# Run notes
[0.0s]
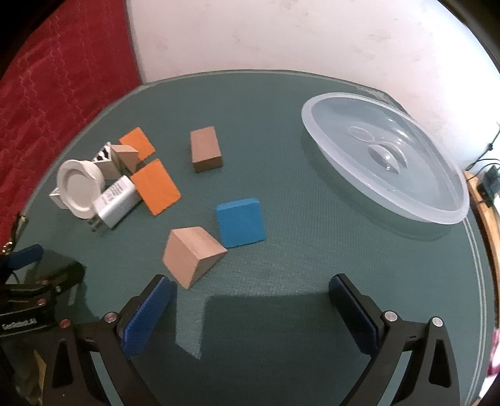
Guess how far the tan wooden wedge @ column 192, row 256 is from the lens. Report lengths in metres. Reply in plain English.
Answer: Somewhere near 0.105 m.
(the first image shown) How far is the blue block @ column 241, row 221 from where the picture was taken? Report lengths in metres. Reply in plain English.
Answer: Estimated at 0.126 m.
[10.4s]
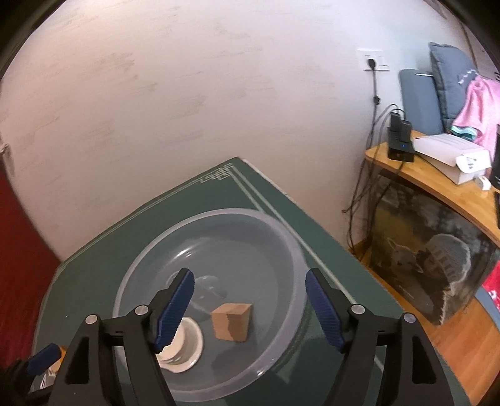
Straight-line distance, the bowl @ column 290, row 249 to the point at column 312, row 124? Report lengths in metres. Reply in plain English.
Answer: ~0.468 m
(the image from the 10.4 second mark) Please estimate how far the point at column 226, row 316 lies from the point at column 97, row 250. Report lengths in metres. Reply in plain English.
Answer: 0.433 m or so.
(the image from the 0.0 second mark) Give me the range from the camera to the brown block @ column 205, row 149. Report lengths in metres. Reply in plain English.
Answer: 0.166 m from the camera.
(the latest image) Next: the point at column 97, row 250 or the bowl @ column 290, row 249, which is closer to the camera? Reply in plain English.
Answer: The bowl @ column 290, row 249 is in front.
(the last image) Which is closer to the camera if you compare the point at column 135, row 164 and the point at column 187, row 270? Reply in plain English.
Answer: Closer: the point at column 187, row 270
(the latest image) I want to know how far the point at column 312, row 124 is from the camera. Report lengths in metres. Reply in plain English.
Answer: It's roughly 0.490 m from the lens.
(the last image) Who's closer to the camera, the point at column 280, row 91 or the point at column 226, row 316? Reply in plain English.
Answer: I'd say the point at column 226, row 316.
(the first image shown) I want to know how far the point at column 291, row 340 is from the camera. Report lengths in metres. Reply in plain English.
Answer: Looks like 0.094 m.
